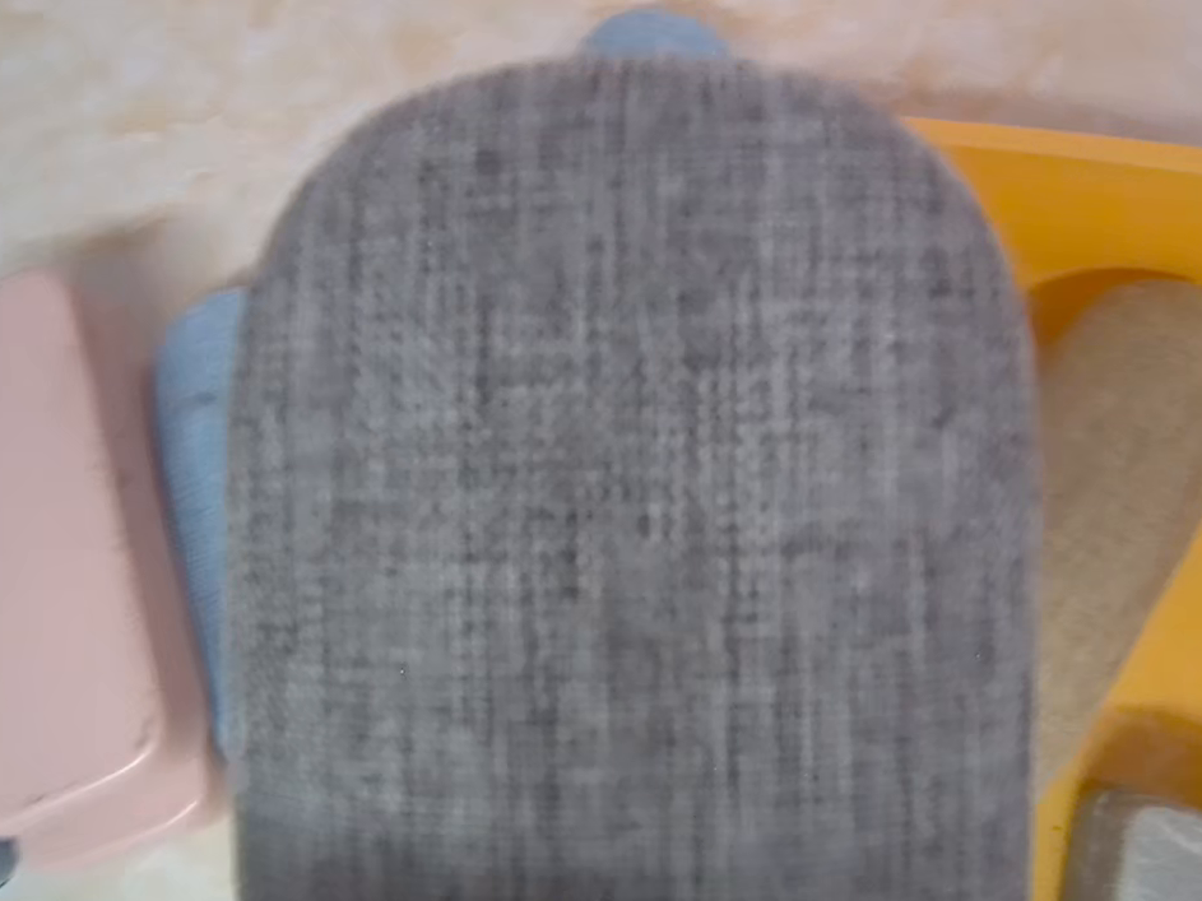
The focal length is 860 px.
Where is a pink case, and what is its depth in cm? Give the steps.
Position in the image: (64, 676)
Endpoints: (2, 280), (93, 858)
Span in pixels = sqrt((93 - 2)^2 + (858 - 280)^2) = 585 px
Real span: about 17.9 cm
Distance = focal length * real span / span in pixels = 860 * 17.9 / 585 = 26.3 cm
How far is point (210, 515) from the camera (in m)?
0.291
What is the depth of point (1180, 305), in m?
0.262
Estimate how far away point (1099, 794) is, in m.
0.251
